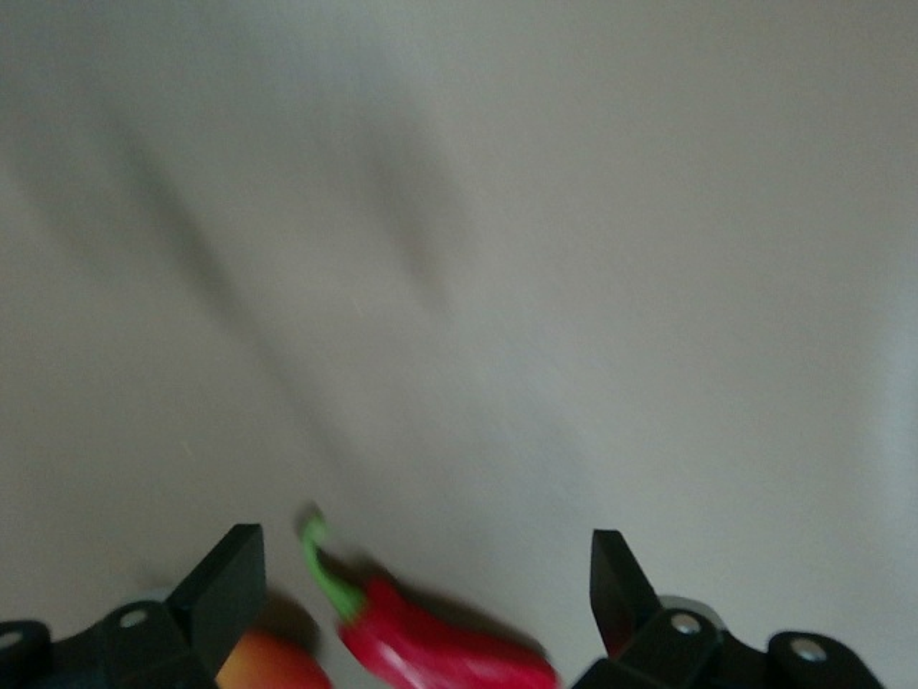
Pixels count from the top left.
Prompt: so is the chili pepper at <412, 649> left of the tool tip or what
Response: Yes.

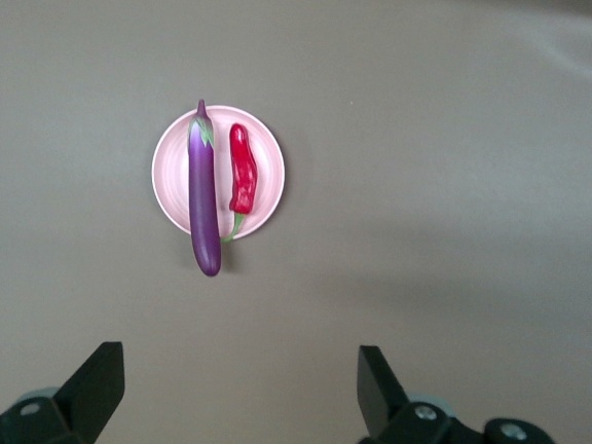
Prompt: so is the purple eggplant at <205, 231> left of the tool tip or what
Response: Yes.

